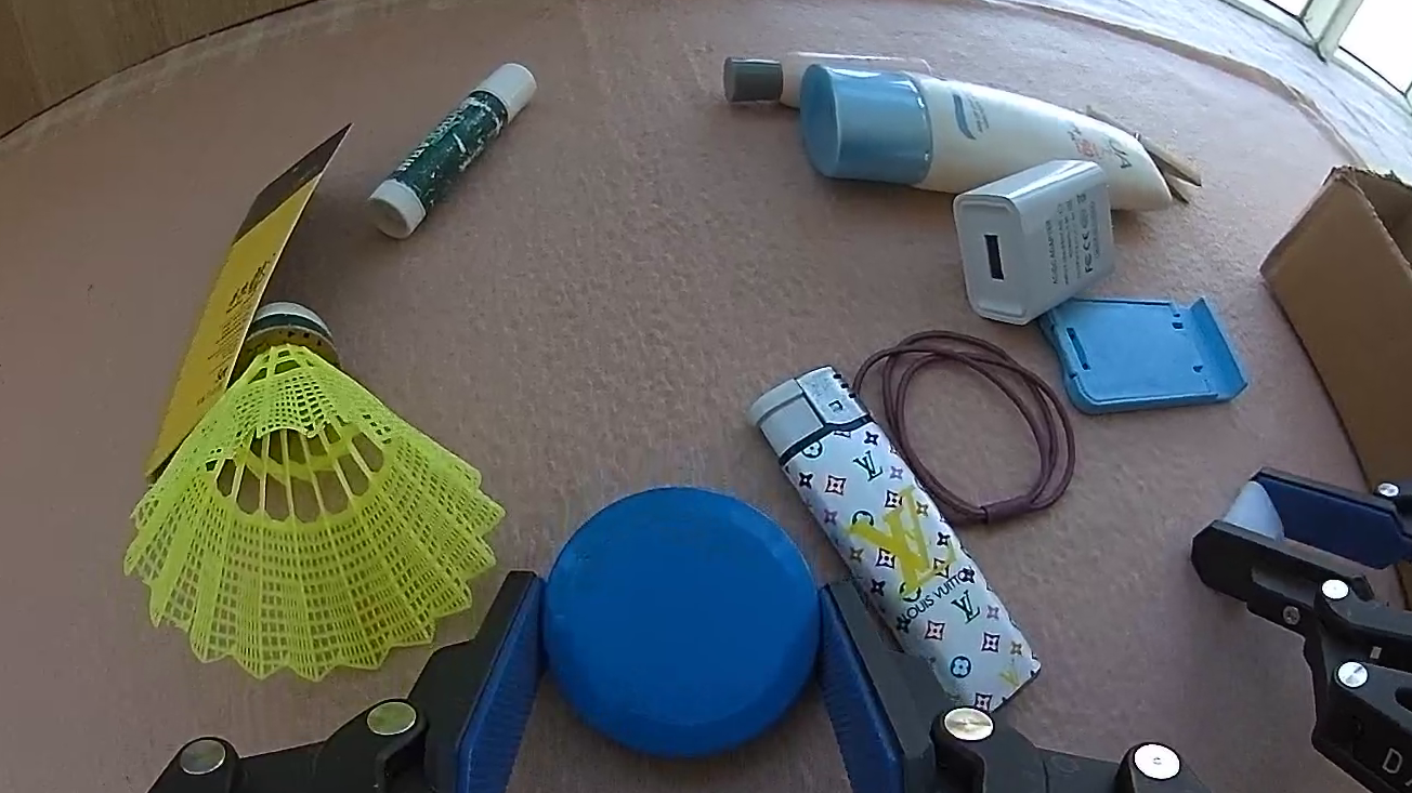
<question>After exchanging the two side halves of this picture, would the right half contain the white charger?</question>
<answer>no</answer>
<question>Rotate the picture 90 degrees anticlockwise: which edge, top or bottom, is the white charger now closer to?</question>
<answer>top</answer>
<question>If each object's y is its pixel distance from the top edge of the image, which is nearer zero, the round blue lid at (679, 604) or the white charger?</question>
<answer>the white charger</answer>
